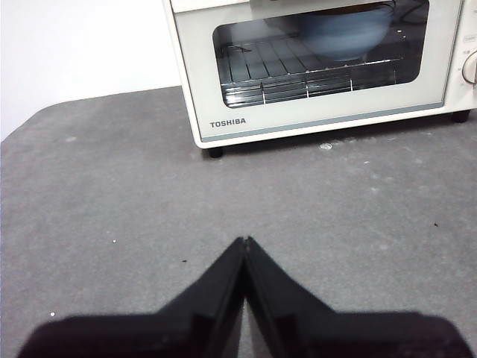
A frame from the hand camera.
Looking at the gripper, is the blue bowl located at column 345, row 36 off to its left or its right?
Answer:
The blue bowl located at column 345, row 36? right.
remaining end effector advance to the blue bowl located at column 345, row 36, in mm?
Answer:
Around 278 mm to go.
vertical gripper-frame offset to the blue bowl located at column 345, row 36, in mm?
Answer:
Estimate: 86 mm up.
